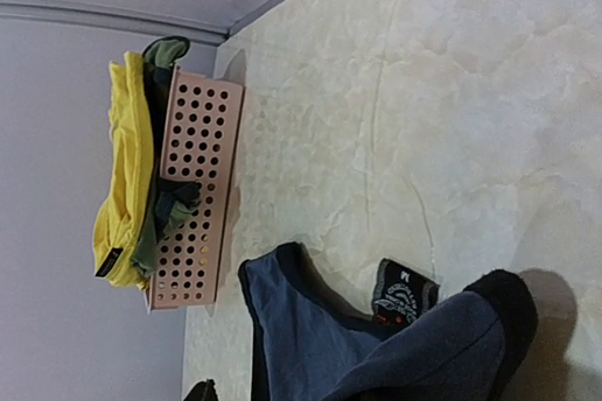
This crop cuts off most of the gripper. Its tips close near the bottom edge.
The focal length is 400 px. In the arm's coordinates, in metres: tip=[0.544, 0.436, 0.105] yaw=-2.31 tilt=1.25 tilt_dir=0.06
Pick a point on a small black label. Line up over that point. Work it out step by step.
Small black label: at (112, 257)
Where the gripper would land: (500, 354)
Error right in the picture ≈ -0.313 m
Error up in the picture ≈ 0.073 m
Picture right, in the arm's axes = (cos(yaw), sin(yaw)) = (cos(-2.31), sin(-2.31)) = (-0.674, -0.739)
Picture up, in the arm's axes = (-sin(yaw), cos(yaw)) = (0.739, -0.674)
Move = error right * picture right + error up * picture up = -0.313 * (-0.674, -0.739) + 0.073 * (0.739, -0.674) = (0.265, 0.182) m
Target = tip + move = (0.544, 0.436) + (0.265, 0.182) = (0.809, 0.618) m
Distance to move = sqrt(0.265^2 + 0.182^2) = 0.321 m
Lined up already (within 0.02 m)? 0.321 >= 0.02, so no
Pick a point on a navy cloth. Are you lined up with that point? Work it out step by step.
Navy cloth: at (328, 367)
Where the gripper would land: (500, 354)
Error right in the picture ≈ -0.130 m
Error up in the picture ≈ -0.015 m
Picture right, in the arm's axes = (cos(yaw), sin(yaw)) = (cos(-2.31), sin(-2.31)) = (-0.674, -0.739)
Picture up, in the arm's axes = (-sin(yaw), cos(yaw)) = (0.739, -0.674)
Move = error right * picture right + error up * picture up = -0.130 * (-0.674, -0.739) + (-0.015) * (0.739, -0.674) = (0.077, 0.106) m
Target = tip + move = (0.544, 0.436) + (0.077, 0.106) = (0.621, 0.542) m
Distance to move = sqrt(0.077^2 + 0.106^2) = 0.131 m
Lined up (within 0.02 m)? 0.131 >= 0.02, so no
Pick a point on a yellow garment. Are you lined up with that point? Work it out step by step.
Yellow garment: at (118, 225)
Where the gripper would land: (500, 354)
Error right in the picture ≈ -0.331 m
Error up in the picture ≈ 0.109 m
Picture right, in the arm's axes = (cos(yaw), sin(yaw)) = (cos(-2.31), sin(-2.31)) = (-0.674, -0.739)
Picture up, in the arm's axes = (-sin(yaw), cos(yaw)) = (0.739, -0.674)
Move = error right * picture right + error up * picture up = -0.331 * (-0.674, -0.739) + 0.109 * (0.739, -0.674) = (0.304, 0.171) m
Target = tip + move = (0.544, 0.436) + (0.304, 0.171) = (0.848, 0.607) m
Distance to move = sqrt(0.304^2 + 0.171^2) = 0.349 m
Lined up (within 0.02 m)? 0.349 >= 0.02, so no
